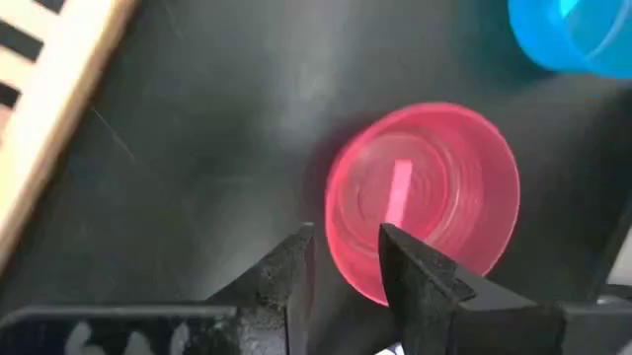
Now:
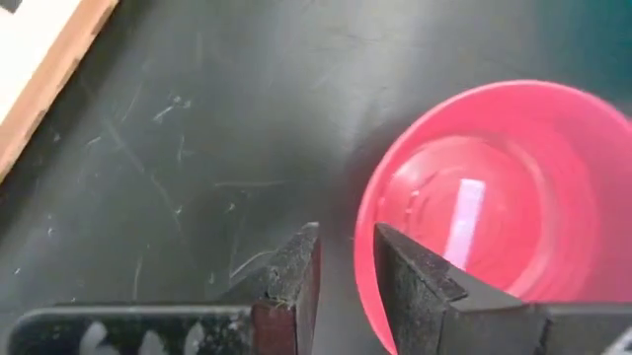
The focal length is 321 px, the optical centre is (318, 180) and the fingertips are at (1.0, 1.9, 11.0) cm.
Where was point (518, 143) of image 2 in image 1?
[437, 139]
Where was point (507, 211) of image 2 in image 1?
[427, 183]
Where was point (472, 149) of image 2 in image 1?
[403, 140]
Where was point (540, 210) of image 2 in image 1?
[453, 183]
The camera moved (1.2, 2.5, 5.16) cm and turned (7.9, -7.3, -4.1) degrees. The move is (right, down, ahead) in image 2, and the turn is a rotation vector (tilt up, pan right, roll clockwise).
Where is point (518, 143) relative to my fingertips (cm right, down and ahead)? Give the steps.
In image 1: (437, 139)
Lens distortion: small
With the camera's turn undone = (437, 139) rotated by (-7.9, 7.3, 4.1) degrees = (486, 193)
Shift in y = 193 - 143 = 50 px
Pixels from centre = 193 - 180 = 13 px
Depth = (focal length · move down - pixels from centre · move ahead) / shift = (321 · 2.5 - 13 · 5.16) / 50 = (802.5 - 67.08) / 50 = 735.42 / 50 = 14.7 cm
Right of the camera = (x - centre x) · depth / focal length = (518 - 318) · 14.7 / 321 = 9.2 cm
Down from the camera = (y - centre y) · depth / focal length = (143 - 180) · 14.7 / 321 = -1.7 cm
Offset = (right, down, depth) - fingertips = (9.2, -1.7, 14.7) - (1.0, 1.9, 11.0) = (8.2, -3.6, 3.7) cm
Would closing now pinch that exact spot? no
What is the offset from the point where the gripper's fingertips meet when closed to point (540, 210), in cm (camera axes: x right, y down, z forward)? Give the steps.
In image 1: (453, 183)
Lens distortion: small
With the camera's turn undone = (453, 183) rotated by (-7.9, 7.3, 4.1) degrees = (504, 241)
Shift in x = 504 - 540 = -36 px
Pixels from centre = 504 - 318 = 186 px
Depth = (focal length · move right - pixels from centre · move ahead) / shift = (321 · 1.2 - 186 · 5.16) / (-36) = (385.2 - 959.76) / (-36) = -574.56 / (-36) = 16.0 cm
Right of the camera = (x - centre x) · depth / focal length = (540 - 318) · 16.0 / 321 = 11.1 cm
Down from the camera = (y - centre y) · depth / focal length = (210 - 180) · 16.0 / 321 = 1.5 cm
Offset = (right, down, depth) - fingertips = (11.1, 1.5, 16.0) - (1.0, 1.9, 11.0) = (10.1, -0.4, 5.0) cm
Would closing now pinch that exact spot? no
